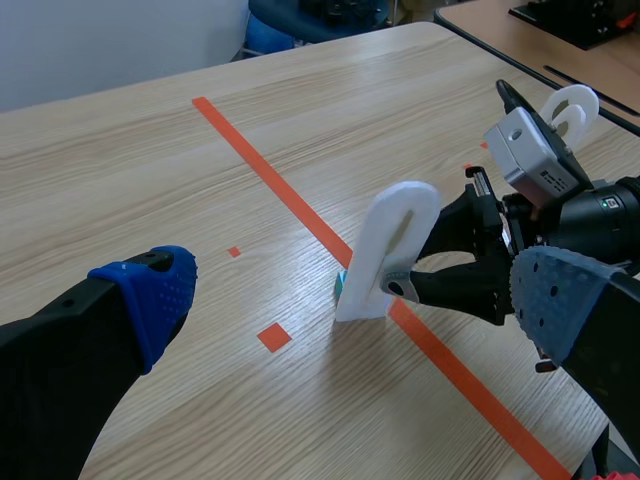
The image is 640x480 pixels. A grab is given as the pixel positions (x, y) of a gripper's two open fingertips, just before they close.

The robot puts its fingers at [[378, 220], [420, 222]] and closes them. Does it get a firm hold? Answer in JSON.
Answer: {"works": false, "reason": "too_narrow"}

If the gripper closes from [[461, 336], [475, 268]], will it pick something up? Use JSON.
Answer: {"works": false, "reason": "off_balance"}

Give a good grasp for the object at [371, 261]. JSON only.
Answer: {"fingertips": [[379, 188], [445, 257]]}

